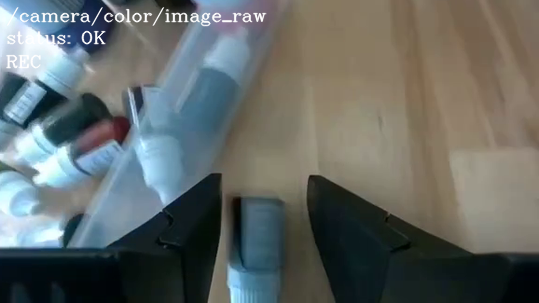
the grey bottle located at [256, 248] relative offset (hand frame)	Left by 5 mm, then down by 15 mm, then back by 13 mm.
